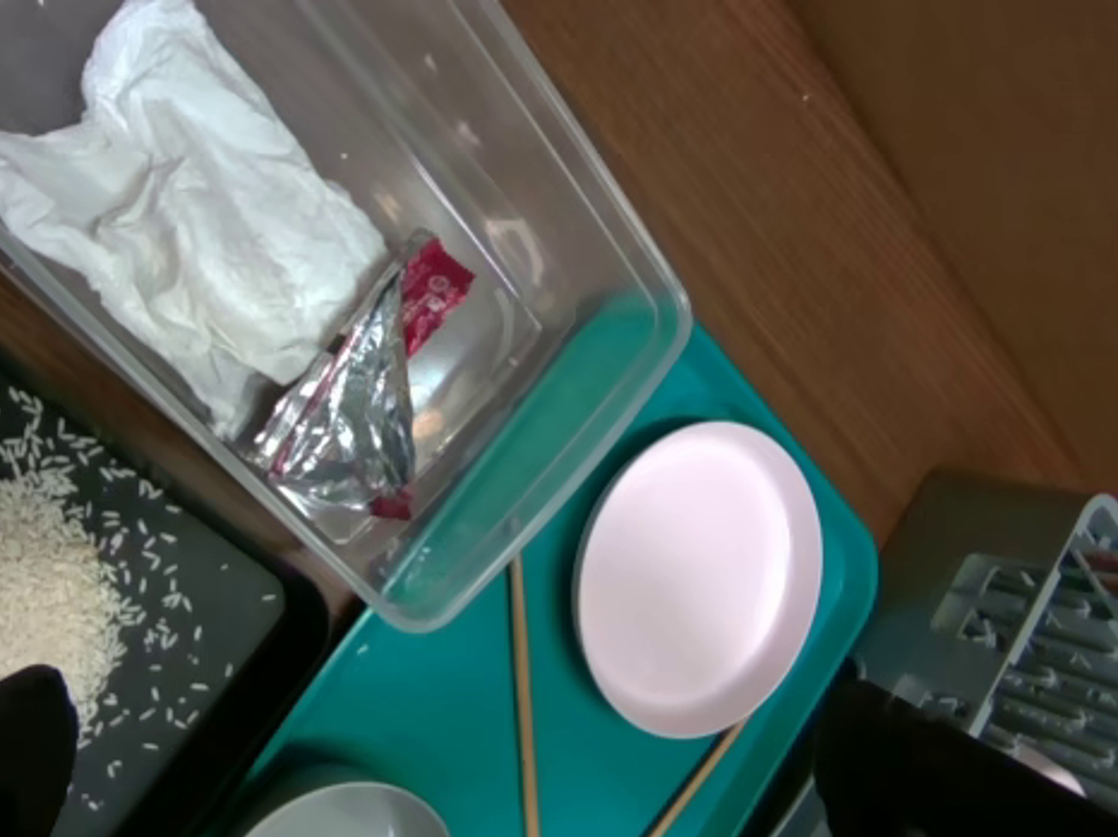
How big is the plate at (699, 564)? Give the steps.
Real size ≈ 18.8 cm
Opposite edges: (647, 731), (748, 428)
Size in pixels = √((748 - 647)² + (731 - 428)²) = 319 px
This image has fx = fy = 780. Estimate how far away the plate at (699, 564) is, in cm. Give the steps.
Depth = focal length · real size / size in pixels = 780 · 18.8 / 319 = 46.0 cm
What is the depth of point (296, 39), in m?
0.35
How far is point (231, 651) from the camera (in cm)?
35.6
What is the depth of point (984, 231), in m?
0.53
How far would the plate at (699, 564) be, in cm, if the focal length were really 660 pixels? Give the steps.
Depth = focal length · real size / size in pixels = 660 · 18.8 / 319 = 38.9 cm
